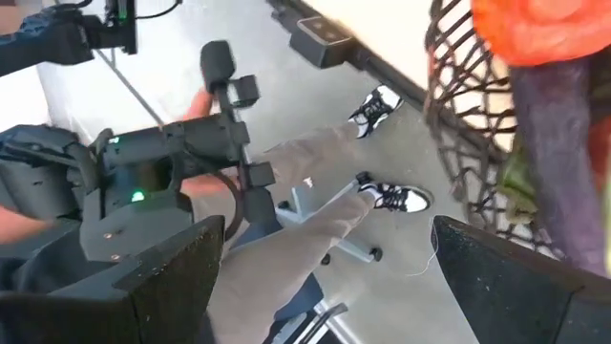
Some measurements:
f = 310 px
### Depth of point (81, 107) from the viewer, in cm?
366.3 cm

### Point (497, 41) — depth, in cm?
14.8 cm

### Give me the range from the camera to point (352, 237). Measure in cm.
153.8 cm

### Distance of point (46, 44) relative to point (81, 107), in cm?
389.8 cm

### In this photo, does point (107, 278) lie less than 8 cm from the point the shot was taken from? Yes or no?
yes

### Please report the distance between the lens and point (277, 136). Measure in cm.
162.7 cm

